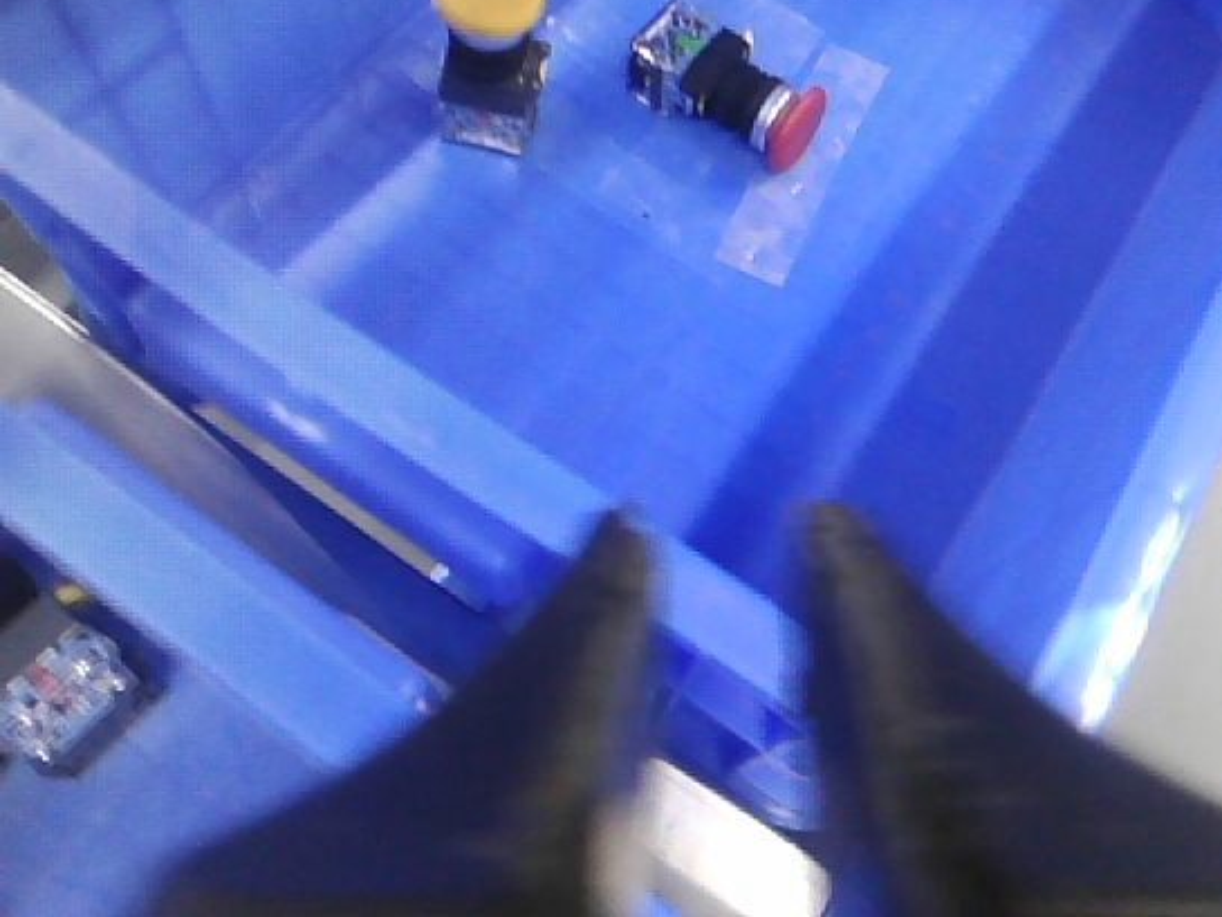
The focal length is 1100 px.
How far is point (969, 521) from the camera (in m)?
0.393
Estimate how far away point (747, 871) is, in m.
0.315
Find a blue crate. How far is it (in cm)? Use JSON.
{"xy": [1099, 54], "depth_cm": 51.4}
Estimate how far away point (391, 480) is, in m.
0.229
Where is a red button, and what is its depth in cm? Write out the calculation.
Pixel: (790, 137)
Endpoints: (770, 167), (822, 88)
Size in the image = sqrt((822 - 770)^2 + (167 - 88)^2) = 95 px
Actual size ≈ 3.7 cm
Depth = focal length * actual size / size in the image = 1100 * 3.7 / 95 = 42.8 cm
